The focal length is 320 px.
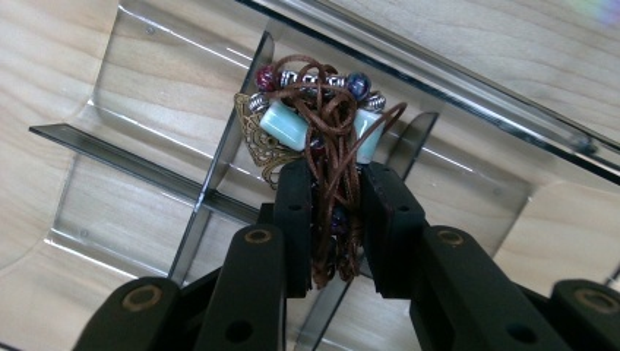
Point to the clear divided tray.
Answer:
[145,171]

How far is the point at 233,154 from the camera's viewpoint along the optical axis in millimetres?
128

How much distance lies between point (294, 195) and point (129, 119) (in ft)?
0.286

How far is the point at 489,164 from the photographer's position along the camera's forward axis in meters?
0.128

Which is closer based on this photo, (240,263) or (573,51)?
(240,263)

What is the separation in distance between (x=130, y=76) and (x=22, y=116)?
0.161ft

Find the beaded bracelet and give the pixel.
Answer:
(315, 122)

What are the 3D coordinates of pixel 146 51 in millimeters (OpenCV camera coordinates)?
(-63, -48, 122)

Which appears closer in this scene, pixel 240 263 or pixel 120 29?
pixel 240 263

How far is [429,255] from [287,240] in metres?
0.032

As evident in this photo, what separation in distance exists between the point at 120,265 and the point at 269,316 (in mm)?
121

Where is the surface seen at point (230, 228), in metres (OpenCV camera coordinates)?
(-0.034, 0.023, 0.136)

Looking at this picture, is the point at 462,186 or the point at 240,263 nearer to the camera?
the point at 240,263

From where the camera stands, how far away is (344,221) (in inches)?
3.67

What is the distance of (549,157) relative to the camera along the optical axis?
12.7 centimetres

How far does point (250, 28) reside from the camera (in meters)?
0.119

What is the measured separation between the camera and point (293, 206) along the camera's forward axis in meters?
0.077

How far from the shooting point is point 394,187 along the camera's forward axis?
84mm

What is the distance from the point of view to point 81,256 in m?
0.140
